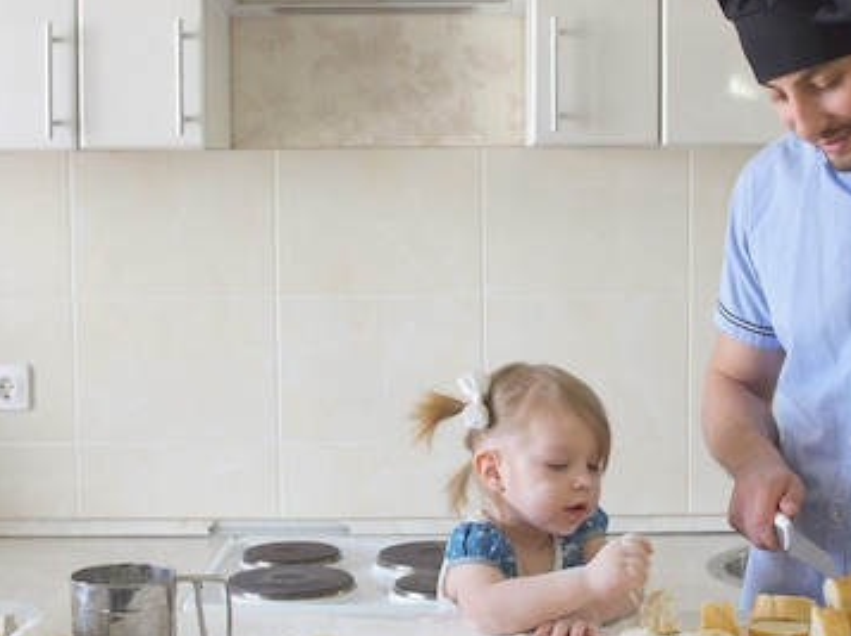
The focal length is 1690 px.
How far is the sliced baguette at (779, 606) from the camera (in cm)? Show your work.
Edge pixels: (752, 603), (815, 605)
Actual size ~ 6.4 cm
Size in pixels = sqrt((815 - 752)**2 + (605 - 603)**2) = 63 px
Distance = focal length * actual size / size in pixels = 1690 * 6.4 / 63 = 171.7 cm
